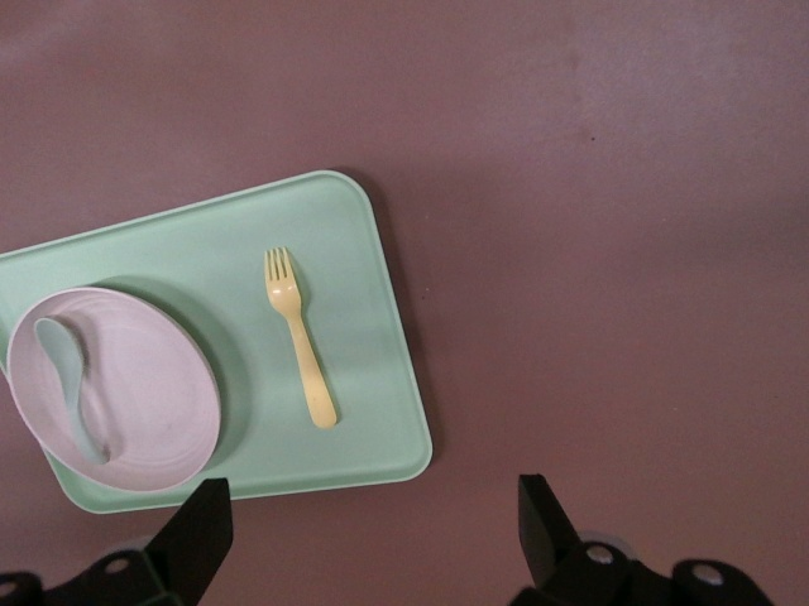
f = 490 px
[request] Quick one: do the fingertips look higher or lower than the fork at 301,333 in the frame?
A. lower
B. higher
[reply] A.
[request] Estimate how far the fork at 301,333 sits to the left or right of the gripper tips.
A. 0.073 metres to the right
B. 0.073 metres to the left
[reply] B.
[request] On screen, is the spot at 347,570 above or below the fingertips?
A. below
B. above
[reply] A.
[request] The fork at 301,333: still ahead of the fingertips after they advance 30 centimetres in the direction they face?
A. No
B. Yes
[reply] A.
